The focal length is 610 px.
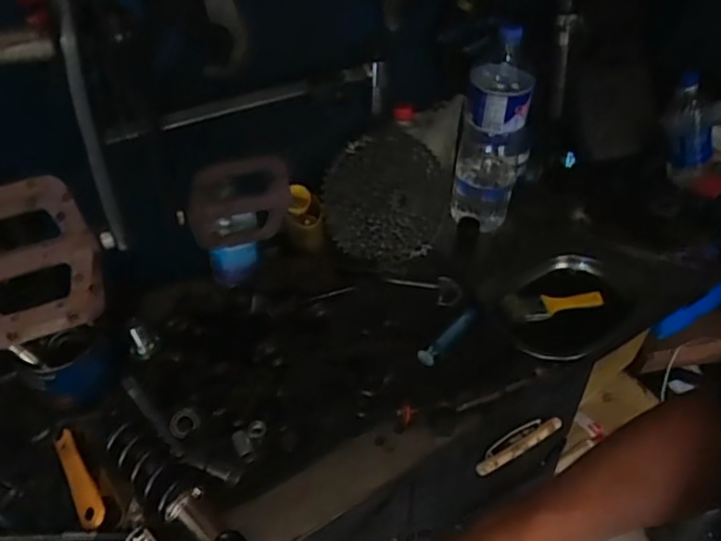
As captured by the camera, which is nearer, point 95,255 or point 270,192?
point 95,255

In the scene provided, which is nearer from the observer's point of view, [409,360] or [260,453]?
[260,453]

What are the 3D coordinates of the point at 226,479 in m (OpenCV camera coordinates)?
(-0.140, 0.219, 0.635)

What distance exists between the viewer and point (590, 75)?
1018 millimetres

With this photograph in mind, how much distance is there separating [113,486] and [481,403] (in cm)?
40.8

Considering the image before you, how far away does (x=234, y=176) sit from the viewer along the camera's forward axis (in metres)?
0.575

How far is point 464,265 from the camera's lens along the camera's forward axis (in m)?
0.914

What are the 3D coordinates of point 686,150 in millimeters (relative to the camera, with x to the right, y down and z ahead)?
(497, -183, 926)

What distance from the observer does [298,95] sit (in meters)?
0.801

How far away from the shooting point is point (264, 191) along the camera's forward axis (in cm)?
59.4

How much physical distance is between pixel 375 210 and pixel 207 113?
26.3 cm

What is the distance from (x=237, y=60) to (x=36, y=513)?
54.9 centimetres

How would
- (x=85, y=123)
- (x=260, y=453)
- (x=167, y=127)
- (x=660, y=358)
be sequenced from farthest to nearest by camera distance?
(x=660, y=358)
(x=167, y=127)
(x=260, y=453)
(x=85, y=123)

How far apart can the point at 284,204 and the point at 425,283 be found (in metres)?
0.330

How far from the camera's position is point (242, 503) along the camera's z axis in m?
0.632

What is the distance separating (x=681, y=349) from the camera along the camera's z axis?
3.978 ft

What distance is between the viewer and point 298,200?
34.59 inches

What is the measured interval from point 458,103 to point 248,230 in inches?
20.60

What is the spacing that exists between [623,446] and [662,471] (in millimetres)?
29

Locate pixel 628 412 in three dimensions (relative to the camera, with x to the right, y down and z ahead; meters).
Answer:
(0.520, 0.276, 1.177)

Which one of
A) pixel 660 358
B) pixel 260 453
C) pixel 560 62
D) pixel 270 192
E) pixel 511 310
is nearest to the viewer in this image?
pixel 270 192

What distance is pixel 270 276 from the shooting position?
824 mm
